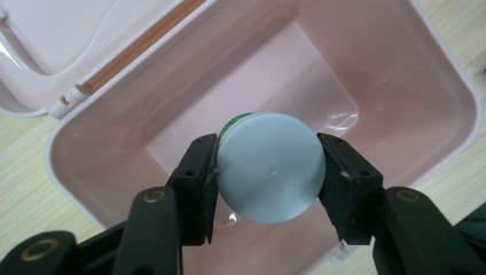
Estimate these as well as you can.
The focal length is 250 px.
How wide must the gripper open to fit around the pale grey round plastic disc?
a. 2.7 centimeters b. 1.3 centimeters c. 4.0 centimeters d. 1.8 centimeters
c

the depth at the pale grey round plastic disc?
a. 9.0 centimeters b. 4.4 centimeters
a

